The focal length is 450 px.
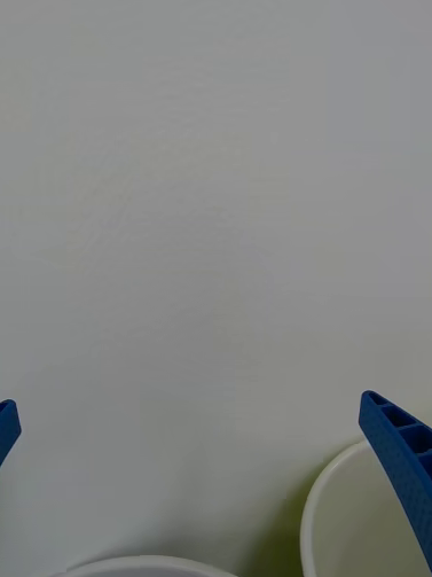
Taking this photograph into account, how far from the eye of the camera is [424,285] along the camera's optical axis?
0.31 meters

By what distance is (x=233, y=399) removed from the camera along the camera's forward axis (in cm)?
25.5

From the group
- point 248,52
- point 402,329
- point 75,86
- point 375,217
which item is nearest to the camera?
point 75,86

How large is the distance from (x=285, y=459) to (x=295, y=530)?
62mm

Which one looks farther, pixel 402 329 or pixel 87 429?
pixel 402 329

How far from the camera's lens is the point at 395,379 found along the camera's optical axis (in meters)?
0.32

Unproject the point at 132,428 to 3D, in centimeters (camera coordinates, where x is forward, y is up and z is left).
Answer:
(22.7, -7.1, 4.2)

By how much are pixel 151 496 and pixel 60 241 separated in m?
0.15

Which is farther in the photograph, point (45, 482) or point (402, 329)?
point (402, 329)

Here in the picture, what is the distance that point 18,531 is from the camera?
0.21 meters

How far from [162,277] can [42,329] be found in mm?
58

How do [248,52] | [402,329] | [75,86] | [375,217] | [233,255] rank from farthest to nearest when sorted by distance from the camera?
1. [402,329]
2. [375,217]
3. [233,255]
4. [248,52]
5. [75,86]

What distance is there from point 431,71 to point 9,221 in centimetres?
23.8

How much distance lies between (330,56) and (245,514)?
0.27m

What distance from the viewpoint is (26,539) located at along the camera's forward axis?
0.22 m

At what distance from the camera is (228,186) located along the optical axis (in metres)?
0.21

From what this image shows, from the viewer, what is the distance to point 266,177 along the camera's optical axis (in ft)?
0.73

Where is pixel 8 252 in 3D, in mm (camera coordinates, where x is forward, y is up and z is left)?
(174, 14, 82)

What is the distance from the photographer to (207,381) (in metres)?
0.24

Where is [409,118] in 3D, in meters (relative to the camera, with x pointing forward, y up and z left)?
(0.257, 0.096, -0.109)

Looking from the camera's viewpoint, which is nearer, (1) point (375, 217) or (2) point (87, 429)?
(2) point (87, 429)

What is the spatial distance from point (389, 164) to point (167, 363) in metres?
0.17

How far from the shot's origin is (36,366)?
0.19 m
